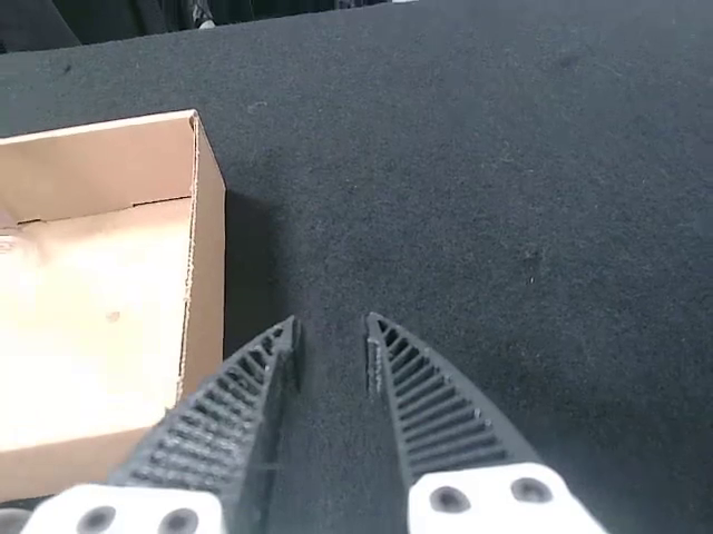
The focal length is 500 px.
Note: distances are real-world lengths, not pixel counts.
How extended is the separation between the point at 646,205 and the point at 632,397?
0.103 meters

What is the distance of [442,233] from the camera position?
25.2 centimetres

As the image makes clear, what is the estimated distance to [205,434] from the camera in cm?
9.3

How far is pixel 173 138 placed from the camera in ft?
0.812

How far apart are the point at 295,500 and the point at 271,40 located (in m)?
0.311

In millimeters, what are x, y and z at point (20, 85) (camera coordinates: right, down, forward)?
(-237, -127, 364)

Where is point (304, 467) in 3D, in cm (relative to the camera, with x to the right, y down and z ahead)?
(-1.8, 7.9, 19.4)

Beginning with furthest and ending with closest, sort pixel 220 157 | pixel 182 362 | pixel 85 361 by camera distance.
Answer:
pixel 220 157 > pixel 85 361 > pixel 182 362

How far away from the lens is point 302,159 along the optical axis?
29.4 centimetres

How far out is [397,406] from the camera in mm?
104

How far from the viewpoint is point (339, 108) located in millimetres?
317

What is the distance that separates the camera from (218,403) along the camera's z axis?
0.335ft

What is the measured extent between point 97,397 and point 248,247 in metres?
0.096

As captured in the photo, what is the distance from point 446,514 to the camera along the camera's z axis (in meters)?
0.078

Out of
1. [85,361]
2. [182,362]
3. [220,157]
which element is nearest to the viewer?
[182,362]

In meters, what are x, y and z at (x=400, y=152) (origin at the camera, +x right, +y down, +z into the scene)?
(0.028, -0.062, 0.289)

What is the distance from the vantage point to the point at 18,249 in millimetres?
265

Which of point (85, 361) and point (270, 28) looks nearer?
point (85, 361)

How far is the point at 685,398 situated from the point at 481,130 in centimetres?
17.0

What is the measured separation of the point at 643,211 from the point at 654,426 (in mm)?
108

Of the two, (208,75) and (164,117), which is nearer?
(164,117)

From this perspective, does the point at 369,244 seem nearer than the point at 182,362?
No

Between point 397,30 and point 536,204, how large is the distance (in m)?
0.180
